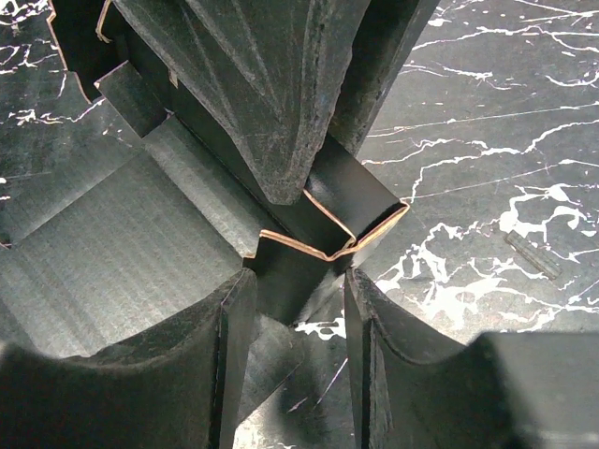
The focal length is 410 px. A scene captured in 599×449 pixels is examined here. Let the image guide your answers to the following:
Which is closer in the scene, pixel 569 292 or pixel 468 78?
pixel 569 292

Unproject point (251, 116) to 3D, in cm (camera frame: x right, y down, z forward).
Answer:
(-1.4, -3.1, 11.6)

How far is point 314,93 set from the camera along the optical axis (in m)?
0.091

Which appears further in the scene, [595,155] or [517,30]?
[517,30]

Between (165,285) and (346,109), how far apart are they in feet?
0.412

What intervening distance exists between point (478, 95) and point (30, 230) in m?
0.256

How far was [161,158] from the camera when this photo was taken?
8.61 inches

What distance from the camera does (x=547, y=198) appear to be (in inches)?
7.88

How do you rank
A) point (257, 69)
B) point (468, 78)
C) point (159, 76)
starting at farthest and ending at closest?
1. point (468, 78)
2. point (159, 76)
3. point (257, 69)

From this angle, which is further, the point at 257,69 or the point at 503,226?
the point at 503,226

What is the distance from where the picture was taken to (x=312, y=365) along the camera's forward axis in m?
0.186

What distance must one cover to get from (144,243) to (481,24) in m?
0.230

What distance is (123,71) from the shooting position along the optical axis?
187 millimetres

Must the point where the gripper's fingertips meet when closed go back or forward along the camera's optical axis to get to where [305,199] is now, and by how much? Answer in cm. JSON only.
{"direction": "back", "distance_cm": 2.2}

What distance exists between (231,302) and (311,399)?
0.097 metres

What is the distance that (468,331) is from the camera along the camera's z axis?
18.3 centimetres

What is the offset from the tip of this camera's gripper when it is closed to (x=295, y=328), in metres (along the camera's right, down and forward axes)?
(-0.001, 0.030, 0.043)

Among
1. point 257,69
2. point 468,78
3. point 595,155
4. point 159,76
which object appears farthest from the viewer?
point 468,78

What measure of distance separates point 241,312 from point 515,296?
0.137m

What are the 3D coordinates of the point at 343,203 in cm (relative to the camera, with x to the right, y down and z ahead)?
(1.4, -0.6, 12.4)

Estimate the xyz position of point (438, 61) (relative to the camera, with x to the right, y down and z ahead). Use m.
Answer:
(0.081, -0.095, 0.233)

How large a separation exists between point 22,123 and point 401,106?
0.223 metres

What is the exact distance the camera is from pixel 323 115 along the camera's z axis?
0.332 feet

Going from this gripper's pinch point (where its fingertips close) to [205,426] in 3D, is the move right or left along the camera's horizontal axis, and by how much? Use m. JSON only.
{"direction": "left", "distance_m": 0.018}

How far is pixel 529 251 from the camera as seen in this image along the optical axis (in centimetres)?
19.1

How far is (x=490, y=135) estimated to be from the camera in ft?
0.704

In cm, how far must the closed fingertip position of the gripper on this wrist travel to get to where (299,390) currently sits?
6.5
